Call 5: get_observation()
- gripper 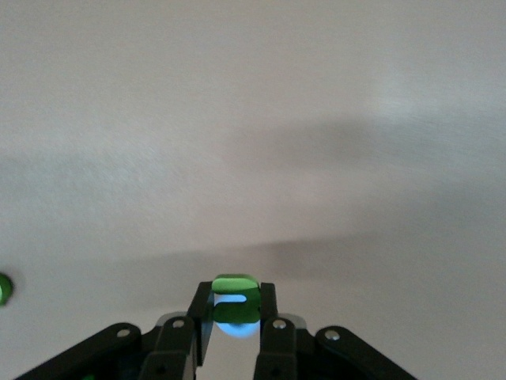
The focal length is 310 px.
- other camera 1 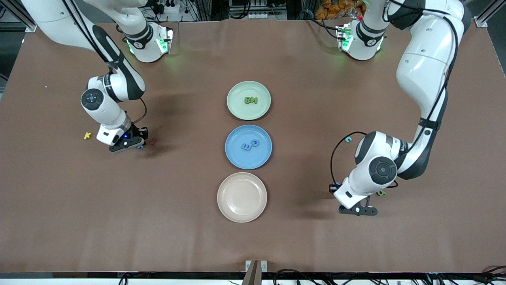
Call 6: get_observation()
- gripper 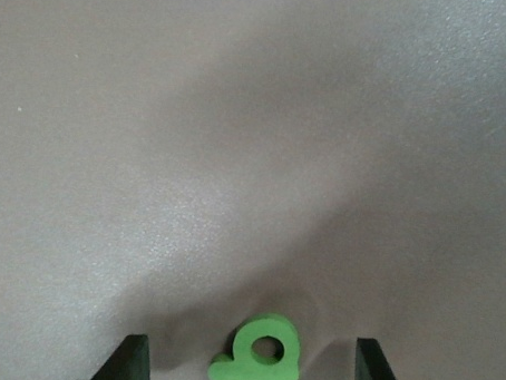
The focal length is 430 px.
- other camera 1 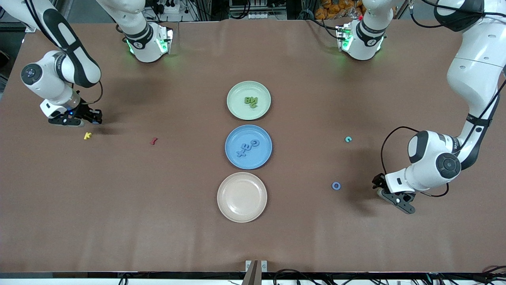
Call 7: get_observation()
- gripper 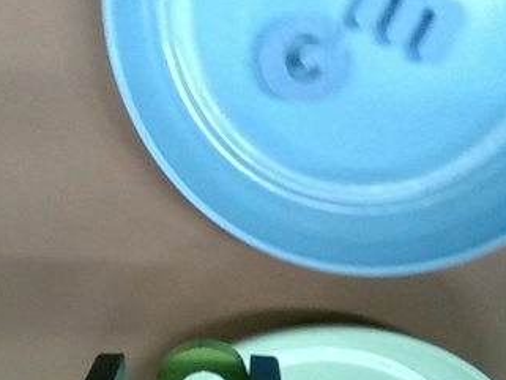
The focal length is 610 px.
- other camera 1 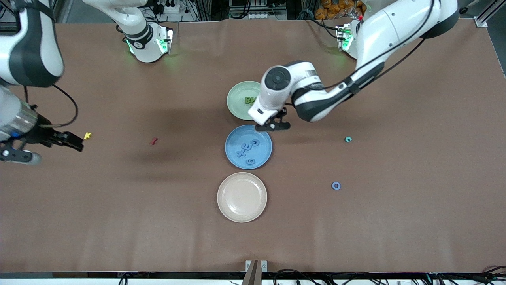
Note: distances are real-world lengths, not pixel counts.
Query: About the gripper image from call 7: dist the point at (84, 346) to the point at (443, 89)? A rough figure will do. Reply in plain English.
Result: The Euclidean distance from the point at (84, 346) to the point at (443, 89) measures 7 inches.
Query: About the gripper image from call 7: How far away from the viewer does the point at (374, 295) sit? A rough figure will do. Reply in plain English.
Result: The distance from the camera to the point at (374, 295) is 10 inches.
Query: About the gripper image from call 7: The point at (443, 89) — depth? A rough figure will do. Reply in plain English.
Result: Looking through the camera, the point at (443, 89) is about 9 inches away.
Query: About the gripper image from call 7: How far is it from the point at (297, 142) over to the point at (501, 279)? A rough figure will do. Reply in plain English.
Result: Measured in 3D, the distance from the point at (297, 142) to the point at (501, 279) is 4 inches.
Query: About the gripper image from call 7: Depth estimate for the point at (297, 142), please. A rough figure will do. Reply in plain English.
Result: The point at (297, 142) appears at a camera distance of 9 inches.
